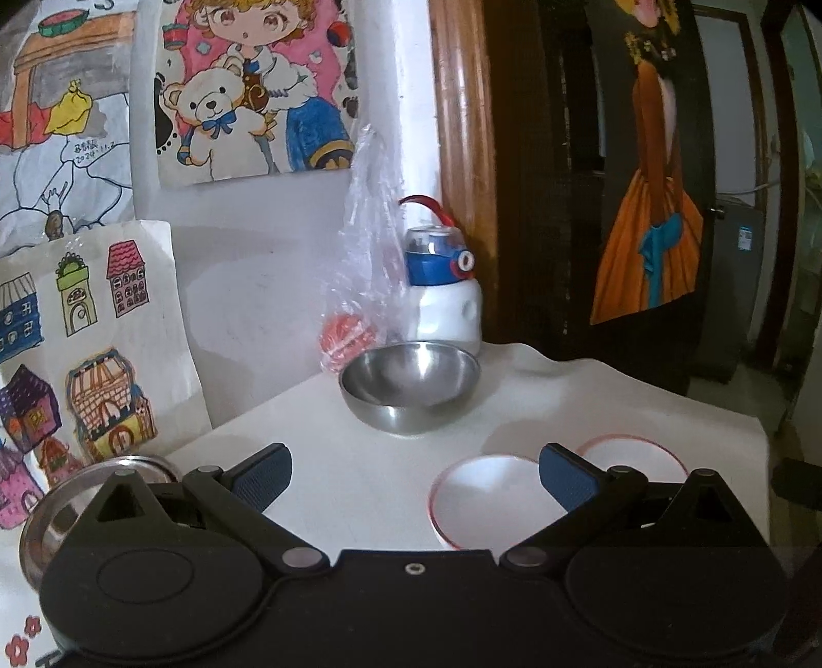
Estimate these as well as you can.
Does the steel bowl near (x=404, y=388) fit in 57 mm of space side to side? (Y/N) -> N
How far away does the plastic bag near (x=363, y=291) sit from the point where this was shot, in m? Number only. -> 0.365
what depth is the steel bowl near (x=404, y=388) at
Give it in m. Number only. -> 0.370
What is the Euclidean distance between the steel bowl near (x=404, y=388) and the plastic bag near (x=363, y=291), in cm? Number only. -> 10.1
